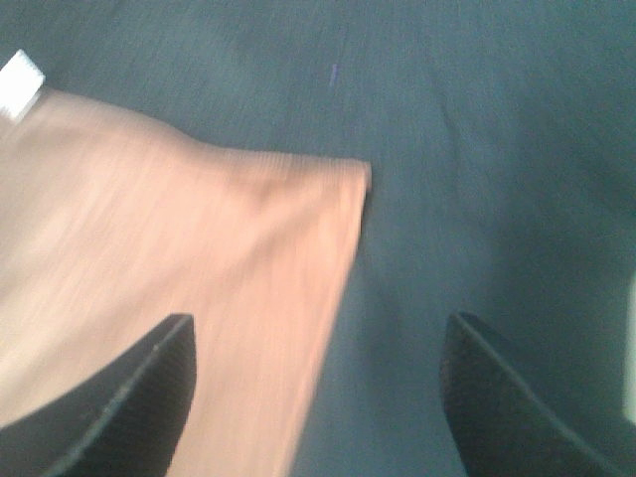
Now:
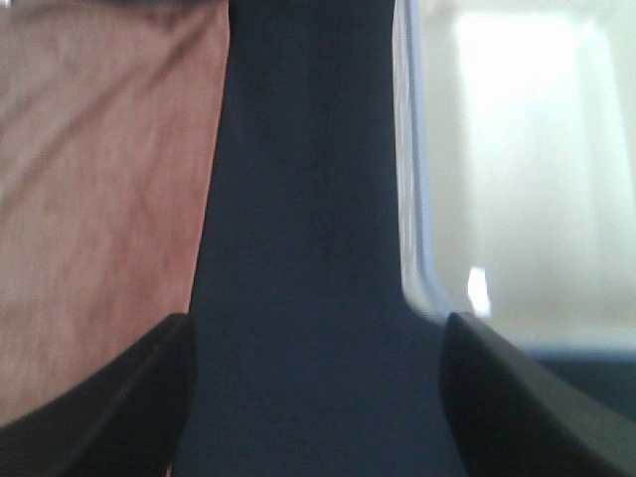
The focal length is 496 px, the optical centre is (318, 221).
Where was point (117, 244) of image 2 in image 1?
out of view
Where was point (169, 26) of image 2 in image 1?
[261, 201]
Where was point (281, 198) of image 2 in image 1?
out of view
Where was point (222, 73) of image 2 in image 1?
[328, 296]
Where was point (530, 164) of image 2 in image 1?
out of view
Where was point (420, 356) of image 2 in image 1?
out of view
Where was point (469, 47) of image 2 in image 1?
out of view
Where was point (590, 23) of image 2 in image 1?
out of view
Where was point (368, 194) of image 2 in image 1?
out of view
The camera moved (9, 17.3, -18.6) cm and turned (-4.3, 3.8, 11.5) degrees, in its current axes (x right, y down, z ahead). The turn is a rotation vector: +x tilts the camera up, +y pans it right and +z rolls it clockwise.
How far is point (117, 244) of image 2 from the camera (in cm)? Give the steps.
Match in image 1: out of view, so can't triangulate
Estimated depth ≈ 47.6 cm
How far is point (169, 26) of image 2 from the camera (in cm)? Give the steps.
Match in image 1: (261, 201)
Lens distortion: small
Without the rotation = (261, 201) rotated by (4.3, -3.8, -11.5) degrees = (221, 179)
Shift in y = 179 - 26 = 153 px
Pixels from centre = 179 - 221 = -42 px
Depth = (focal length · move down - pixels from centre · move ahead) / shift = (496 · 17.3 - (-42) · (-18.6)) / 153 = (8580.8 - 781.2) / 153 = 7799.6 / 153 = 51.0 cm
